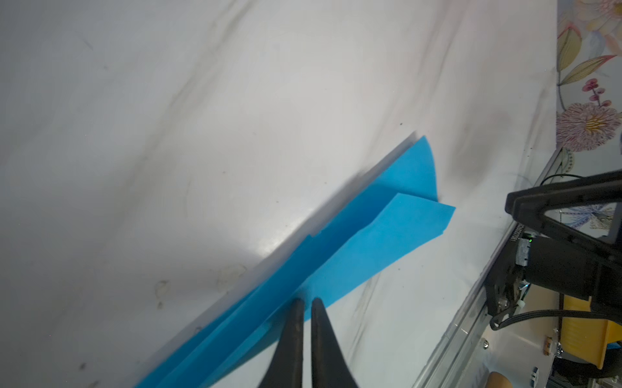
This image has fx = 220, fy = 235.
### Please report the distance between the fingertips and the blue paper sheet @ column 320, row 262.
23 millimeters in a straight line.

